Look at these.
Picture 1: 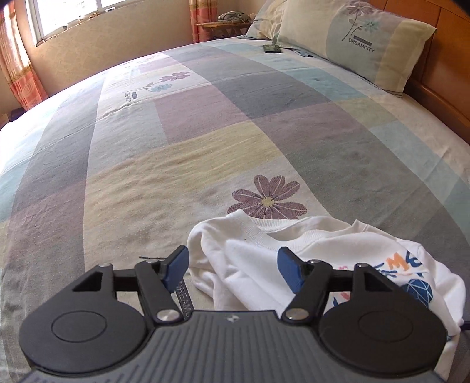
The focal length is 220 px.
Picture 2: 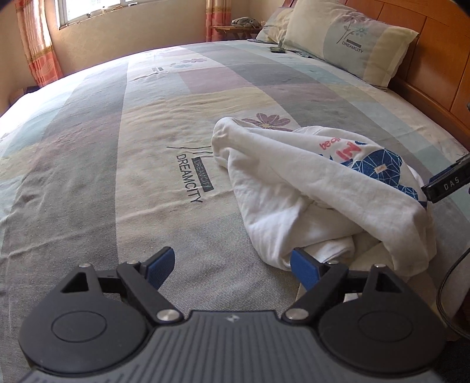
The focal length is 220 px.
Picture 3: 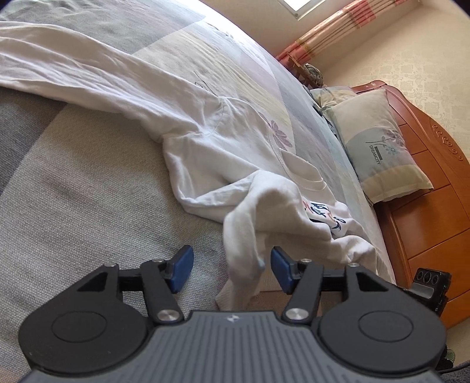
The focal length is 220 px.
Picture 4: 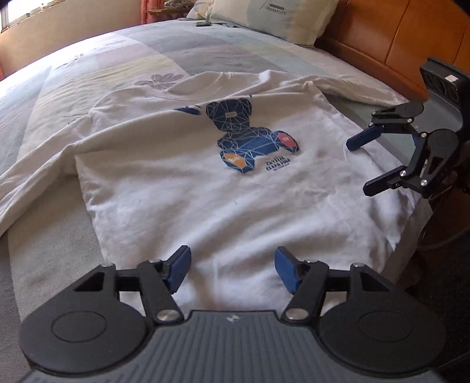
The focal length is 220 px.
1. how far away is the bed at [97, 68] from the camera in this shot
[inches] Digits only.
16.1
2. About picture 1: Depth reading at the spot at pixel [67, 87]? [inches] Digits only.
58.4
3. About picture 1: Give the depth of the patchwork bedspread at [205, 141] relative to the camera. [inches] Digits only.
15.2
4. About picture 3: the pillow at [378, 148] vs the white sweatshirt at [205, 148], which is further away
pillow
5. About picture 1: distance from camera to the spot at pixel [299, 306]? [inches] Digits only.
2.5
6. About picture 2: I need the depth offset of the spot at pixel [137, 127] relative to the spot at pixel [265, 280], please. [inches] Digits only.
7.0
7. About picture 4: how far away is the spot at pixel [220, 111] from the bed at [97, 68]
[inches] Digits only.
16.8
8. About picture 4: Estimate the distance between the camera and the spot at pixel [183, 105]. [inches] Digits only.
11.5
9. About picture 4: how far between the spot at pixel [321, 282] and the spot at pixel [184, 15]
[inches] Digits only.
81.4
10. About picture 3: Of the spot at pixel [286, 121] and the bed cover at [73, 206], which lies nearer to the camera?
bed cover at [73, 206]
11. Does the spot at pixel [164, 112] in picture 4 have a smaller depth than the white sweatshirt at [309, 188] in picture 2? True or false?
False
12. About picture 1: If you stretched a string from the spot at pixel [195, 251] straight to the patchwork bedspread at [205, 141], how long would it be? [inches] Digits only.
8.8
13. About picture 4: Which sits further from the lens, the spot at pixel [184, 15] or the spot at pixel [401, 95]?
spot at pixel [184, 15]
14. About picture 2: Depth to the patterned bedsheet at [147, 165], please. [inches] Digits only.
12.1
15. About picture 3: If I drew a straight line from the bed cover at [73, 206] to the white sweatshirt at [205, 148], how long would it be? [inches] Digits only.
4.9
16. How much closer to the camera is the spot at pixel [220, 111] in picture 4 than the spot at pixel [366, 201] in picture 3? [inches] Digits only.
22.6
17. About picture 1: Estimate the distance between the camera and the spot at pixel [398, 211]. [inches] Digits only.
10.7
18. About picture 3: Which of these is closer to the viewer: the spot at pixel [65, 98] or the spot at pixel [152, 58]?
spot at pixel [65, 98]
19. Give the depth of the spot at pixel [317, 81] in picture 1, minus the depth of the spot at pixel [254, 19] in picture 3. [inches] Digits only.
-44.9
